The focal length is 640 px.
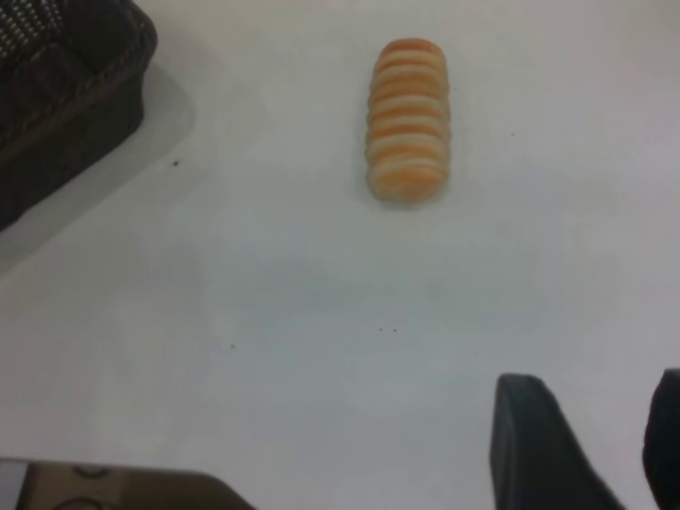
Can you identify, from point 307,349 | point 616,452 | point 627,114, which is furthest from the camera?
point 627,114

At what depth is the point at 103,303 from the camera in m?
0.494

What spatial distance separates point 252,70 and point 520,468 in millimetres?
543

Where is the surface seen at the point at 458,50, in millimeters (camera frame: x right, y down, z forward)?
(109, -184, 570)

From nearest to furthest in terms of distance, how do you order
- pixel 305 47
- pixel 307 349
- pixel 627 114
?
pixel 307 349, pixel 627 114, pixel 305 47

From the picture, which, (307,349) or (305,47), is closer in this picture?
(307,349)

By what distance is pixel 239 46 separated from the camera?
59.9 cm

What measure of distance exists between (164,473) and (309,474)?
0.319 ft

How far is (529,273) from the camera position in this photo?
46.8 cm

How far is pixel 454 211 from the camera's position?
498 millimetres

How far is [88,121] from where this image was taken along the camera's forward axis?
0.492 meters

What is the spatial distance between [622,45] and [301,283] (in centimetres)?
34.2

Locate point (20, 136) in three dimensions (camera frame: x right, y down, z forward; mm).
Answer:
(-209, -83, 436)

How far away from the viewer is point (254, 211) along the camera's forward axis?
1.697ft

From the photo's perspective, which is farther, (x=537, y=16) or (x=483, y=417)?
(x=537, y=16)

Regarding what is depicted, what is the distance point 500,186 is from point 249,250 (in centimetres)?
20.2

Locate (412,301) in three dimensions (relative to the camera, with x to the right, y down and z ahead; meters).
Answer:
(0.057, 0.030, 0.468)

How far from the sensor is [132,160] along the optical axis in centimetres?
55.2

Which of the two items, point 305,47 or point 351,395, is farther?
point 305,47

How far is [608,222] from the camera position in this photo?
479mm

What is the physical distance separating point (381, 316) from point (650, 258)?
0.639ft

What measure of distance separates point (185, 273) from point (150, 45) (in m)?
0.169

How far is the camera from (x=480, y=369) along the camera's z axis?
44.0 cm
